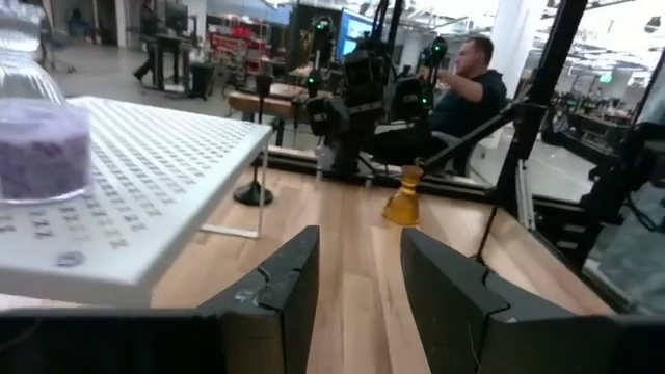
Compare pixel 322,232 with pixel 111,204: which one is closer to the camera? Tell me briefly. Looks like pixel 111,204.
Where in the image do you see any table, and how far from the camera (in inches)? 358,249, 18 in
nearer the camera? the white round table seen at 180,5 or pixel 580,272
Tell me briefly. I don't see the white round table anywhere in the frame.
